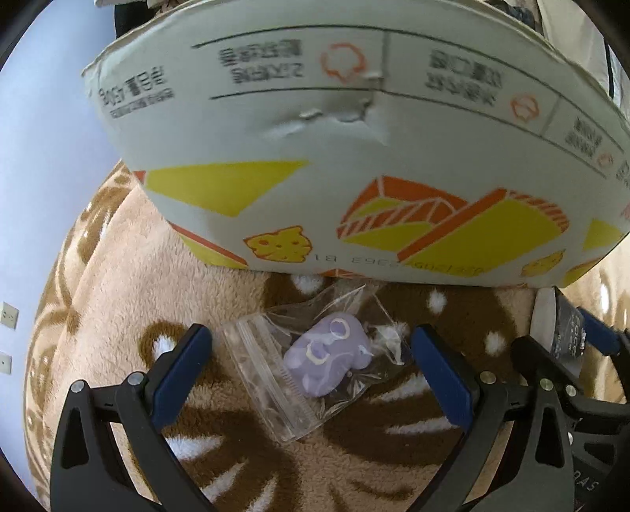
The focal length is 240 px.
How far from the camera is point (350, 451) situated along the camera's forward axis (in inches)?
3.53

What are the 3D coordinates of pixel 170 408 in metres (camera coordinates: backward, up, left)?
(-0.063, -0.053, 0.050)

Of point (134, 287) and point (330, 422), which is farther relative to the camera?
point (134, 287)

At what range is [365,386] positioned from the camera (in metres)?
0.10

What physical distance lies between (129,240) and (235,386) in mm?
138

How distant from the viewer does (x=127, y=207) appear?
17.0 centimetres

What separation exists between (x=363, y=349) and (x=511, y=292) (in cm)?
10.6

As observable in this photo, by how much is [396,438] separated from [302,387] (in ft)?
0.18

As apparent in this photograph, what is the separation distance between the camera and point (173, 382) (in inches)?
2.73

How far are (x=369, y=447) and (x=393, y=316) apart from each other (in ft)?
0.23

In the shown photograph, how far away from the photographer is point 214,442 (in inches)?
3.64

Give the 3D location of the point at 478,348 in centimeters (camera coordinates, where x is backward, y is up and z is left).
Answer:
(-10.4, -5.1, -9.2)

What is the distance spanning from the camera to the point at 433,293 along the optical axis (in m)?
0.12

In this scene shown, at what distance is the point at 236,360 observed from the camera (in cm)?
11.0

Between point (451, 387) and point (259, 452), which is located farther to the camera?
point (259, 452)

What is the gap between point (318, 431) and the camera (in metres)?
0.10

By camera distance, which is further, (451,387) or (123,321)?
(123,321)
